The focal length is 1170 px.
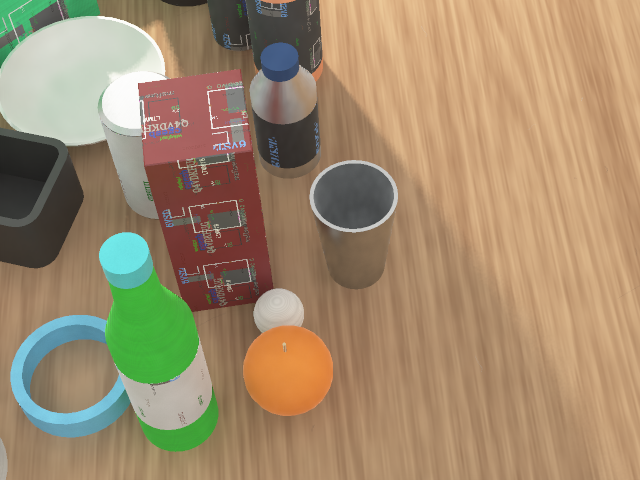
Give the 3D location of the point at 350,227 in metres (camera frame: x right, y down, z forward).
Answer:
(0.025, -0.010, 0.959)

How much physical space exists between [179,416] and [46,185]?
0.238 metres

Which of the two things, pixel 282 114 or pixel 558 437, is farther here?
pixel 282 114

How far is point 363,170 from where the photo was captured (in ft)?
2.968

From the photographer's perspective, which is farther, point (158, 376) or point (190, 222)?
point (190, 222)

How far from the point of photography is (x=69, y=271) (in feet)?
3.200

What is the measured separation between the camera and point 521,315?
3.061 feet

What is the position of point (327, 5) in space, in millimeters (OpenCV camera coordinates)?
(7, -226, 1129)

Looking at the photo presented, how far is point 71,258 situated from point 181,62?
229 millimetres

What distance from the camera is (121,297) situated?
72.3cm

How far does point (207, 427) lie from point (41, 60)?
1.351 feet

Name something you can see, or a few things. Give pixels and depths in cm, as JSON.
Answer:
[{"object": "box", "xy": [206, 187], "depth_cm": 81.2}, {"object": "cup", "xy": [354, 207], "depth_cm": 94.0}]

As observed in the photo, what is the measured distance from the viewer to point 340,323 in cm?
93.7

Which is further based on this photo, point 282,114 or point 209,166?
point 282,114

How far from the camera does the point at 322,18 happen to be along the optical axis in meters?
1.120

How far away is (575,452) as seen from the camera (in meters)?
0.868

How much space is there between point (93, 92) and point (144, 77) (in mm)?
165

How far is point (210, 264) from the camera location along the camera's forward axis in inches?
35.17
